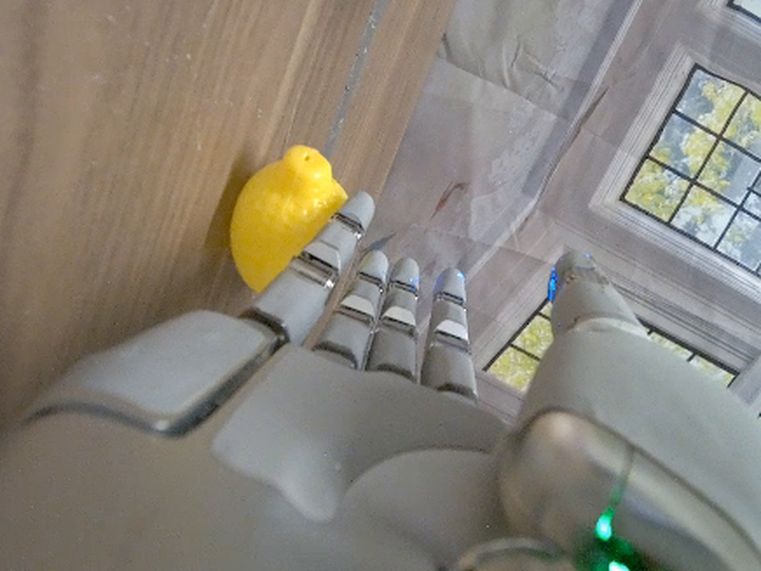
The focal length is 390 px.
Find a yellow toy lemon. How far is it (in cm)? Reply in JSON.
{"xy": [294, 194], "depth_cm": 16.5}
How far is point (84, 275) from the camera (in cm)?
11.9
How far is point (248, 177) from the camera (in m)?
0.187
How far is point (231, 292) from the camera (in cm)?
21.8
